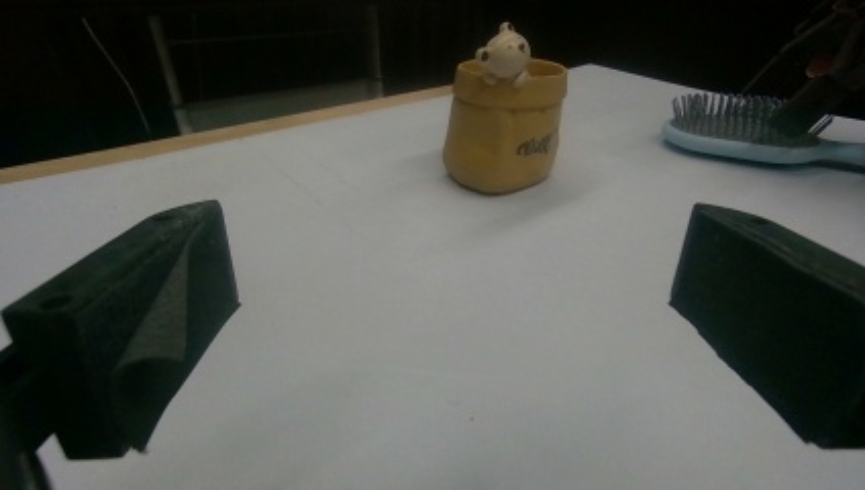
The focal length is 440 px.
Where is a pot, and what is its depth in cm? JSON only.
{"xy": [502, 125], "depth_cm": 28.4}
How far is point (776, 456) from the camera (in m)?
0.152
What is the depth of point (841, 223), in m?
0.287
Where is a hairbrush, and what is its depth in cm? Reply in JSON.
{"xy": [749, 131], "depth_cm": 36.4}
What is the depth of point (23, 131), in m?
1.277
